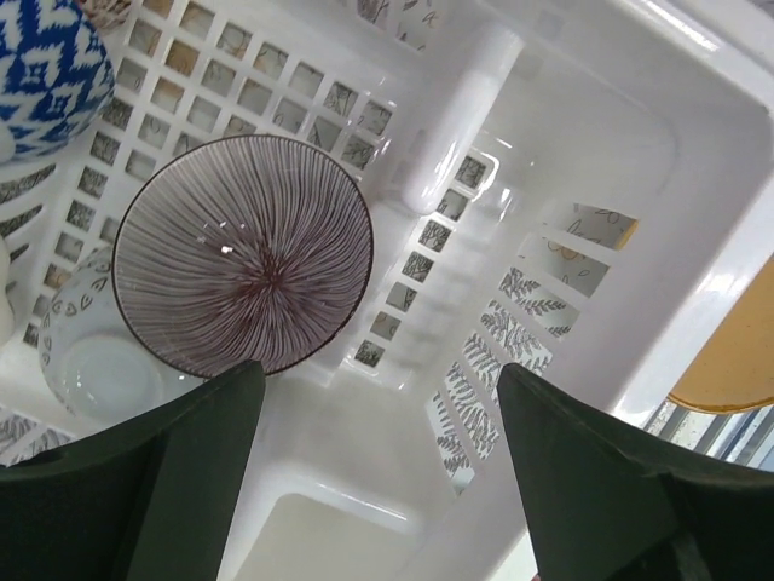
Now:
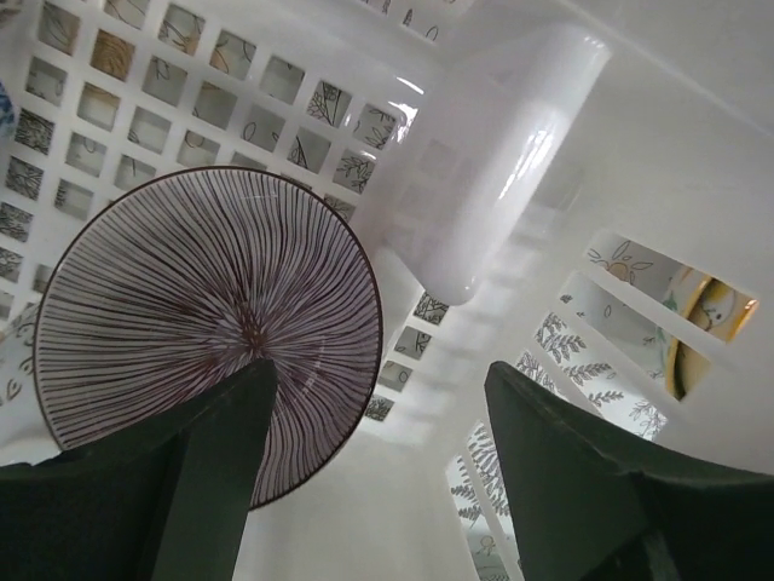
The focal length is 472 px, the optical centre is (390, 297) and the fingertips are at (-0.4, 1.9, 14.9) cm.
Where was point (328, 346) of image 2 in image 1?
[332, 281]
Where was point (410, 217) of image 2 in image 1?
[399, 184]
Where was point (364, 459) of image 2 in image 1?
[358, 400]
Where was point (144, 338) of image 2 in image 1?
[189, 270]
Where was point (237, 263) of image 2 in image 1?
[263, 217]
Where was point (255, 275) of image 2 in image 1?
[277, 227]
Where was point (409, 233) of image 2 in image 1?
[398, 191]
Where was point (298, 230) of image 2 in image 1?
[313, 187]
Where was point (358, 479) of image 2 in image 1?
[353, 419]
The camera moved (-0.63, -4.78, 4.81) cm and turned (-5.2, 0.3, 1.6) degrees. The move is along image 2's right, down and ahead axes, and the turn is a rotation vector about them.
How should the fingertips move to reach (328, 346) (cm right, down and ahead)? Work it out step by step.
Same point in image 1: (332, 281)
Lens distortion: small
With the camera's turn undone = (332, 281) rotated by (5.2, -0.3, -1.6) degrees = (328, 240)
Shift in y = 240 - 346 = -106 px
Pixels from centre = 240 - 297 = -57 px
Depth = (focal length * move down - pixels from centre * move ahead) / shift = (472 * (-4.78) - (-57) * 4.81) / (-106) = (-2256.16 - (-274.17)) / (-106) = -1981.99 / (-106) = 18.7 cm
Right of the camera = (x - centre x) * depth / focal length = (328 - 390) * 18.7 / 472 = -2.5 cm
Down from the camera = (y - centre y) * depth / focal length = (346 - 297) * 18.7 / 472 = 1.9 cm
Offset = (right, down, depth) - fingertips = (-2.5, 1.9, 18.7) - (-0.4, 1.9, 14.9) = (-2.1, 0.0, 3.8) cm
Between the fingers? no
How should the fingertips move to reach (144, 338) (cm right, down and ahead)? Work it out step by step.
Same point in image 1: (189, 270)
Lens distortion: small
With the camera's turn undone = (189, 270) rotated by (5.2, -0.3, -1.6) degrees = (183, 232)
Shift in y = 232 - 338 = -106 px
Pixels from centre = 232 - 297 = -65 px
Depth = (focal length * move down - pixels from centre * move ahead) / shift = (472 * (-4.78) - (-65) * 4.81) / (-106) = (-2256.16 - (-312.65)) / (-106) = -1943.51 / (-106) = 18.3 cm
Right of the camera = (x - centre x) * depth / focal length = (144 - 390) * 18.3 / 472 = -9.5 cm
Down from the camera = (y - centre y) * depth / focal length = (338 - 297) * 18.3 / 472 = 1.6 cm
Offset = (right, down, depth) - fingertips = (-9.5, 1.6, 18.3) - (-0.4, 1.9, 14.9) = (-9.1, -0.3, 3.4) cm
Between the fingers? no
